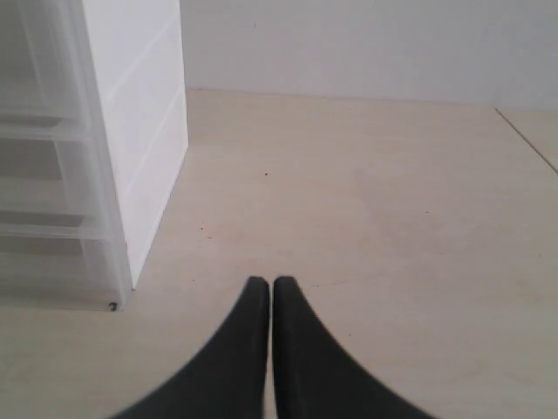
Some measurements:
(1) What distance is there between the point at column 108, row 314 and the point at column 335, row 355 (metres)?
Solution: Best guess: 0.268 m.
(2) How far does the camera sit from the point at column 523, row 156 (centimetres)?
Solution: Around 54.0 cm.
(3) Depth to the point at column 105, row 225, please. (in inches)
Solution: Looks like 11.1 in.
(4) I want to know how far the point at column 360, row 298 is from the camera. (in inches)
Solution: Around 13.0 in.
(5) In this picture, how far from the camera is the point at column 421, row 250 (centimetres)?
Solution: It's 38.1 cm away.
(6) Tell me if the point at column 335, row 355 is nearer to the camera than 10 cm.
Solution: yes
